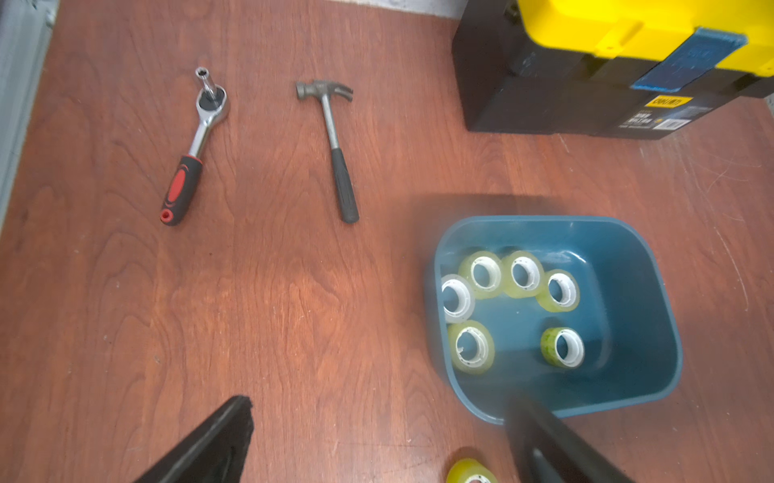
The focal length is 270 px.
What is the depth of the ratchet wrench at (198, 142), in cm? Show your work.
Actual size: about 14.4 cm
Opposite edges: (178, 223), (213, 83)
Size in pixels = sqrt((213 - 178)^2 + (223 - 83)^2) = 144 px
Depth = focal length * actual size / size in pixels = 270 * 14.4 / 144 = 27.0 cm
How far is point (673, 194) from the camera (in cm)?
40.9
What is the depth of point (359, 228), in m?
0.302
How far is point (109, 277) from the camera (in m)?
0.246
